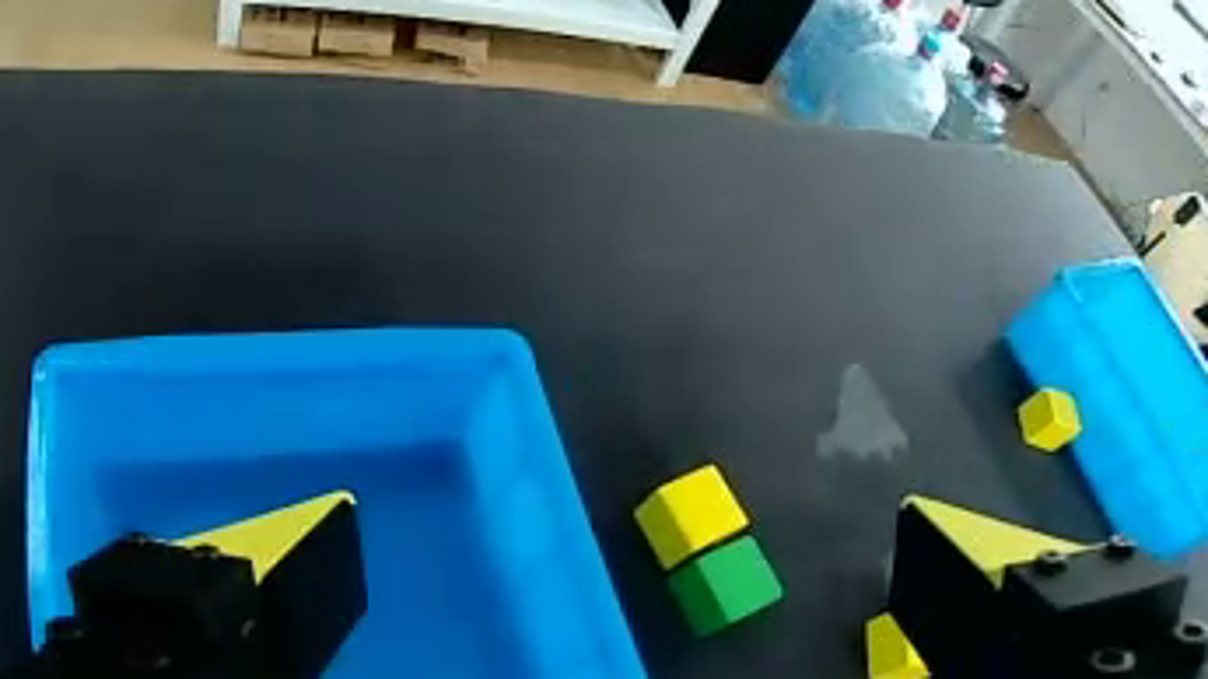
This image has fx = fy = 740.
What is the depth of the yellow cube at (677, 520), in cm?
30.4
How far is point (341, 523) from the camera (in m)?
0.11
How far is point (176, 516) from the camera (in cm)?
21.9
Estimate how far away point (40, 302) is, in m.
0.24
